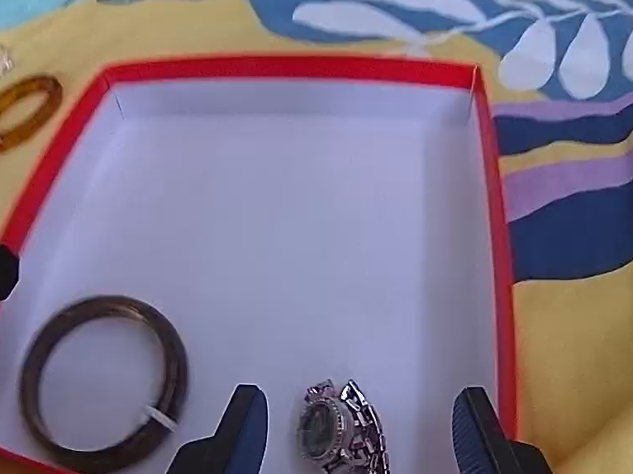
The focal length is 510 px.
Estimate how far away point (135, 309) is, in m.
0.197
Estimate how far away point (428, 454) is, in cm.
16.8
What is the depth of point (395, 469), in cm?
16.5
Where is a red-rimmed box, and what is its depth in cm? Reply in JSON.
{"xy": [308, 215], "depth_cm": 23.0}
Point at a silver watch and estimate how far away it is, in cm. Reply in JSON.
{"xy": [340, 434], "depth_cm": 15.8}
